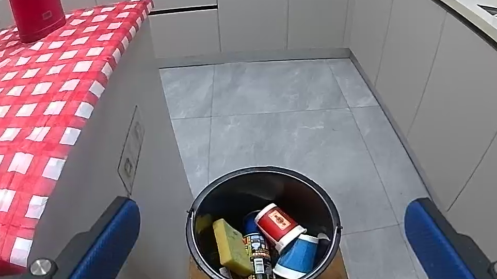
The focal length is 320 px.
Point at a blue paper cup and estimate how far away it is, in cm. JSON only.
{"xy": [294, 263], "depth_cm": 50.3}
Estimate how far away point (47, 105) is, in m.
0.386
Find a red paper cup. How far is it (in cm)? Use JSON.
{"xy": [277, 226], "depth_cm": 53.5}
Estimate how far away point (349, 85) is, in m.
1.939
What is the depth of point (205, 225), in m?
0.513
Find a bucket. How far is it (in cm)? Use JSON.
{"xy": [237, 194], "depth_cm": 57.3}
